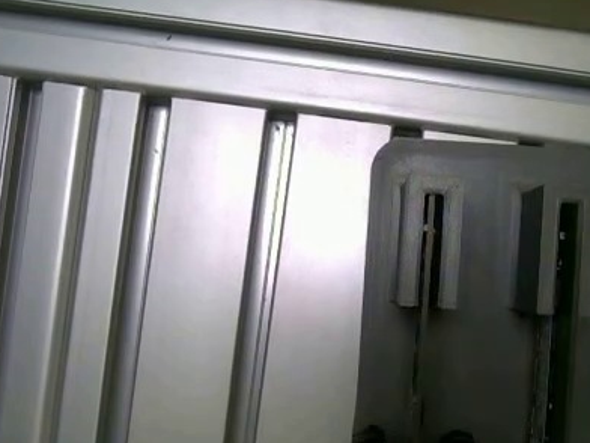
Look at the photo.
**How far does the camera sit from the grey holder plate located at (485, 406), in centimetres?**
It's about 17.1 cm away.

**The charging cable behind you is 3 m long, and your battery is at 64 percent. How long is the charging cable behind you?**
3 m

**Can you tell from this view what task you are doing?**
No, it isn't clear

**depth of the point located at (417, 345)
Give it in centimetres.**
Maybe 17.2 cm.

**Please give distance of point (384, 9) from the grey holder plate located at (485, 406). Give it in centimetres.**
The distance is about 12.9 cm.

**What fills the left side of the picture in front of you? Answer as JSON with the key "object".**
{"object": "silver grooved metal surface"}

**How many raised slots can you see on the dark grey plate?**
Two

